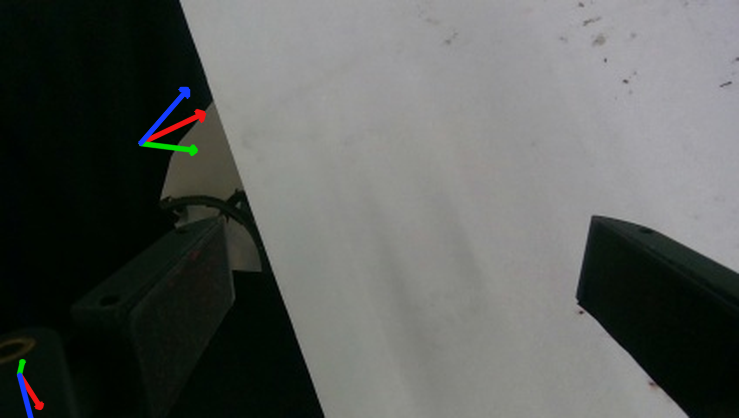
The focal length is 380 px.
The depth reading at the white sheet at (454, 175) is 18.0 cm.
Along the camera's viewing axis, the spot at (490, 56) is 18.1 cm out.
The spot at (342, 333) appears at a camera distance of 18.0 cm.
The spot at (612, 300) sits 8.5 cm from the camera.
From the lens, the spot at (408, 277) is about 17.8 cm away.
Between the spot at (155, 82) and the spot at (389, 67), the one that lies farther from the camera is the spot at (155, 82).
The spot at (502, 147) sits 17.8 cm from the camera.
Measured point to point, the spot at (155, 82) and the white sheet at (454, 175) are 30.7 cm apart.
